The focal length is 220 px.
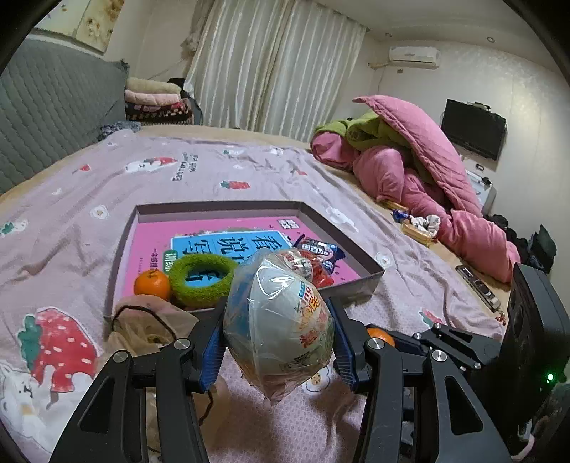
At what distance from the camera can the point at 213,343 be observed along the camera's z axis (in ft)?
0.260

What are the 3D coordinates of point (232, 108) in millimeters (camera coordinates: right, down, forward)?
(-612, -1705, 2335)

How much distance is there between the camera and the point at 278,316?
7.2 centimetres

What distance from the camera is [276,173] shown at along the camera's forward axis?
64.9 cm

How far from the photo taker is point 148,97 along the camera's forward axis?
1.236 m

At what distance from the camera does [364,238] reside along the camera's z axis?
0.418 m

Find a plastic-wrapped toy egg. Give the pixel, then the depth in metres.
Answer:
(280, 317), 0.072 metres

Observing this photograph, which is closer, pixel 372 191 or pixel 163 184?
pixel 163 184

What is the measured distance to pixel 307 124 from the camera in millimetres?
2732

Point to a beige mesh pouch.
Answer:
(150, 321)

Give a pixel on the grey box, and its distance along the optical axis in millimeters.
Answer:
(374, 278), 247 millimeters

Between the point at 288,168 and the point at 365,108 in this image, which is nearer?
the point at 288,168

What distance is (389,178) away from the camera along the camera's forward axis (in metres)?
0.630

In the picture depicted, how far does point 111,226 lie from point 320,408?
0.358m

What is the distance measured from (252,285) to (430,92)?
3094mm

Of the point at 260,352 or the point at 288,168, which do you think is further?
the point at 288,168

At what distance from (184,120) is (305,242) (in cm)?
190.8

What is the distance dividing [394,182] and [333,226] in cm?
42.8

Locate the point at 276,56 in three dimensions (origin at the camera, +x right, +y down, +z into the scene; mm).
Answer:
(-66, -2356, 2003)

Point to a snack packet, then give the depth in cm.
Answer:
[321, 249], 27.5 cm

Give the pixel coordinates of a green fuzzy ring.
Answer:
[200,276]

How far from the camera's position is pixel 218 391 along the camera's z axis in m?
0.115

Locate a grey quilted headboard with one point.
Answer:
[46, 103]
